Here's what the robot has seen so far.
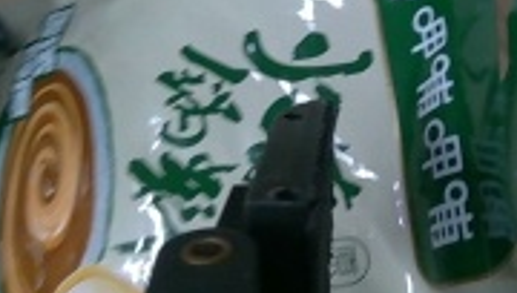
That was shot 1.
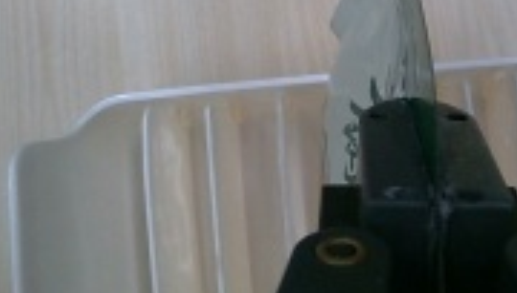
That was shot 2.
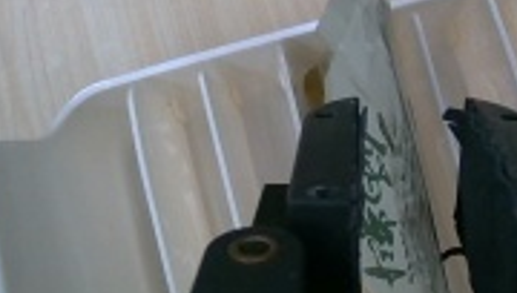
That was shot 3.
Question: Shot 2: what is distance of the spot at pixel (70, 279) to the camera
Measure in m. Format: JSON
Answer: {"result_m": 0.270}

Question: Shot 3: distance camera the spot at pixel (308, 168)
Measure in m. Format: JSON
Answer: {"result_m": 0.085}

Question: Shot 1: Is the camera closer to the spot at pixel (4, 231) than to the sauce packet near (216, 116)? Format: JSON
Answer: {"result": false}

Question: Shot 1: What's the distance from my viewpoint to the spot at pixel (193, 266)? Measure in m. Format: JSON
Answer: {"result_m": 0.071}

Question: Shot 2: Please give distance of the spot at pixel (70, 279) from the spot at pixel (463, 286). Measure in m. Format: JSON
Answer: {"result_m": 0.219}

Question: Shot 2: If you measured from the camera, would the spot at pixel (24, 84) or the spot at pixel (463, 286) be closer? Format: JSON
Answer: {"result": "spot at pixel (463, 286)"}

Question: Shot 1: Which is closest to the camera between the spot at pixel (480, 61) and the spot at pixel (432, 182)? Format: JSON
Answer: {"result": "spot at pixel (480, 61)"}

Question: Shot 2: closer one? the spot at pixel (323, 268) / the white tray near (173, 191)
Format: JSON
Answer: {"result": "spot at pixel (323, 268)"}

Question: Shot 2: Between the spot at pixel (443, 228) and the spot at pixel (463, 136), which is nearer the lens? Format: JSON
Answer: {"result": "spot at pixel (443, 228)"}

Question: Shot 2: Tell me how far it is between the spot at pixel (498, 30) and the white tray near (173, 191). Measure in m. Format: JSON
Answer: {"result_m": 0.183}

